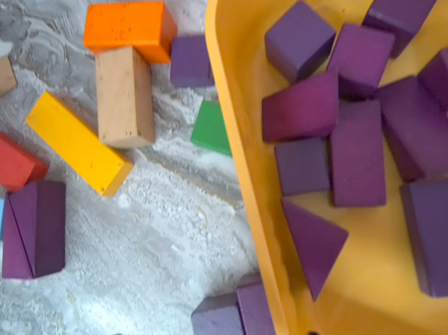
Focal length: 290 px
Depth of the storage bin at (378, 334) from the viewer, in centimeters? Around 17.6 centimeters.
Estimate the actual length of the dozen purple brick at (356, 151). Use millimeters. I'd put the dozen purple brick at (356, 151) at 58 millimeters.
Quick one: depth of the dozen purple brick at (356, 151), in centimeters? Estimated at 17.2 centimeters.
